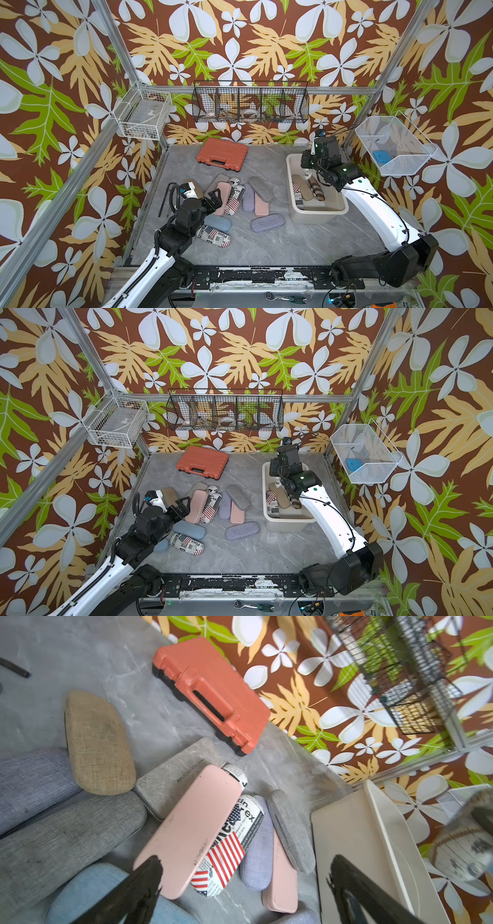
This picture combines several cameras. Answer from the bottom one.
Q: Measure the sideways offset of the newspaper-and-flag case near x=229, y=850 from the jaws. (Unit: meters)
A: Approximately 0.023 m left.
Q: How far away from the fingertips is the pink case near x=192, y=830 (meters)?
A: Looks like 0.151 m.
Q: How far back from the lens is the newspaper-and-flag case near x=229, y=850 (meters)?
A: 0.263 m from the camera.
